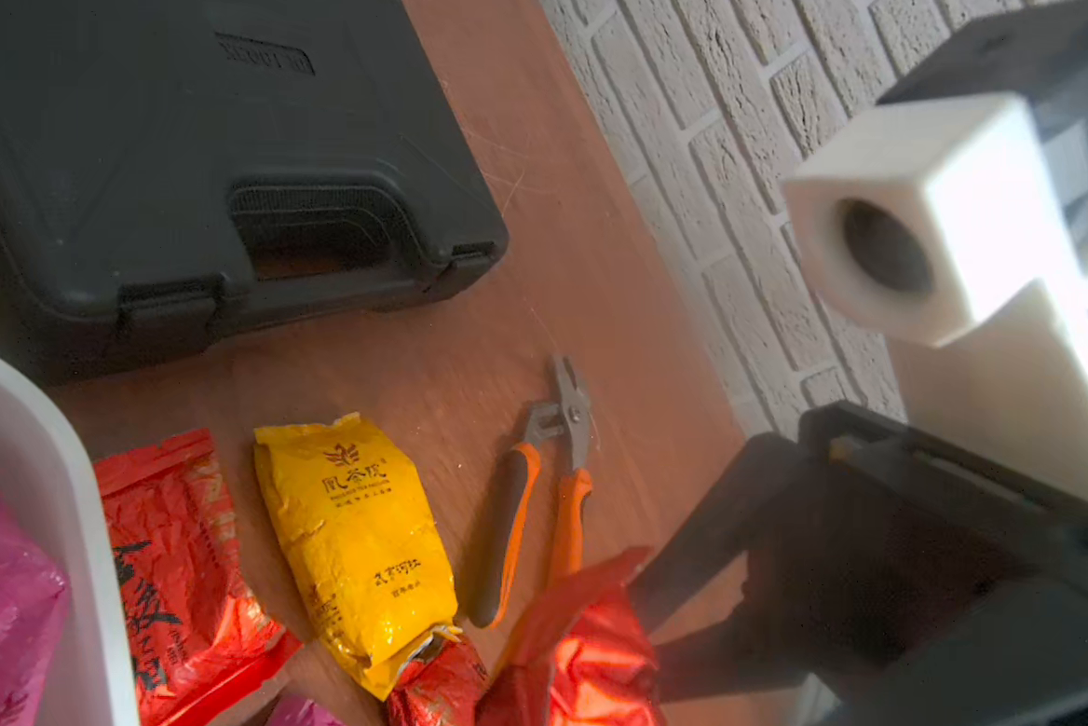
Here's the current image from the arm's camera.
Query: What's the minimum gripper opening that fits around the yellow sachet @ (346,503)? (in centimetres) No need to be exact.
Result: 6 cm wide.
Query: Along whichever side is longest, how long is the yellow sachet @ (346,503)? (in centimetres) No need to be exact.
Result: 10 cm, roughly.
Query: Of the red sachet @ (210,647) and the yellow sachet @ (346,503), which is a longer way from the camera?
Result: It would be the yellow sachet.
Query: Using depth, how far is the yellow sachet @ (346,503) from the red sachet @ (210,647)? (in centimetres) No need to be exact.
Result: 7 cm or so.
